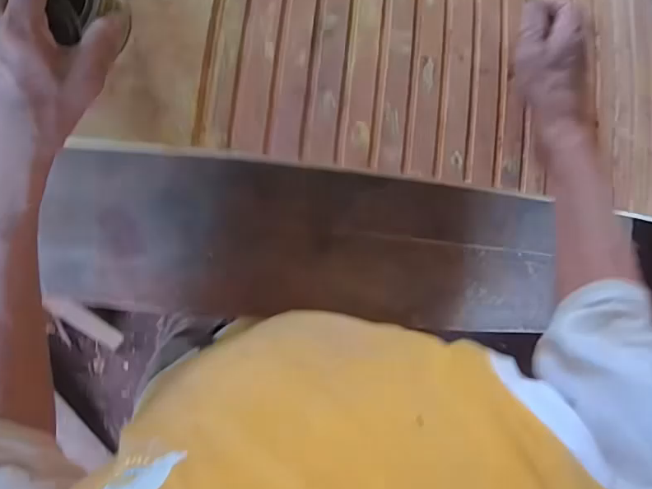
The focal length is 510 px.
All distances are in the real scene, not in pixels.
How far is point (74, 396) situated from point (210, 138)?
42.25 inches

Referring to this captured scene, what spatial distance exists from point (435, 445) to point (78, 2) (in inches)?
13.73

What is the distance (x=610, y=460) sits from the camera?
0.659ft

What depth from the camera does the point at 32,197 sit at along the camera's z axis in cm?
28.4

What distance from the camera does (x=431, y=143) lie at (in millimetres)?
466

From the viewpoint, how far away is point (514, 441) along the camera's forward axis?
0.710ft

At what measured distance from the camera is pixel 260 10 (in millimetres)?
429

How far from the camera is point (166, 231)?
1.643 feet

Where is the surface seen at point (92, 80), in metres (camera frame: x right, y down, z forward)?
(-0.148, -0.105, 0.286)

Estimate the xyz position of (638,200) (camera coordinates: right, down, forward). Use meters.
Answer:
(0.371, -0.053, 0.517)

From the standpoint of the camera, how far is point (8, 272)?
28.1cm

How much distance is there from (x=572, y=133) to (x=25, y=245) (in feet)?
1.504

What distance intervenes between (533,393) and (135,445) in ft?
0.764

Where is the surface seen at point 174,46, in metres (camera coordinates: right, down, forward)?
(-0.135, -0.179, 0.419)

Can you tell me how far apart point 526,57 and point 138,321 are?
1167mm

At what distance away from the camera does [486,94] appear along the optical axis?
1.546ft

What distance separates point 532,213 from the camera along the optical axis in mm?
583
